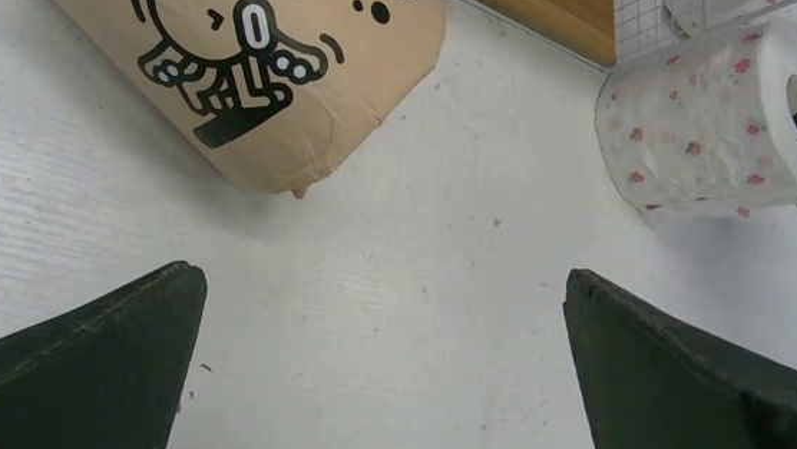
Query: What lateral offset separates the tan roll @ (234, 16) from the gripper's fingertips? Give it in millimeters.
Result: 45 left
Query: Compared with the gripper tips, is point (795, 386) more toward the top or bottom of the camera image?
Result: bottom
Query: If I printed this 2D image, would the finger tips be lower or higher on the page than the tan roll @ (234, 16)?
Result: lower
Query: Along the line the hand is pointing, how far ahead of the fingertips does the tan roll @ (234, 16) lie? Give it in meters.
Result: 0.077
